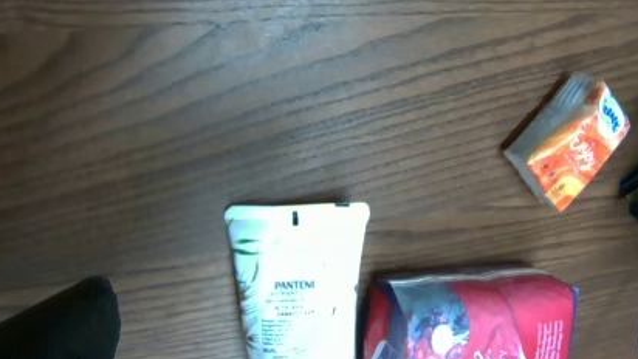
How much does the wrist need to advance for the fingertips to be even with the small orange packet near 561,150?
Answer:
195 mm
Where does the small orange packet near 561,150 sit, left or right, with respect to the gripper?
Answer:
right
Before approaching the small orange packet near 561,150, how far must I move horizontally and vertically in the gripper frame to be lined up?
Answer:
right by 114 mm and down by 73 mm
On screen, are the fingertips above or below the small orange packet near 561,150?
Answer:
below
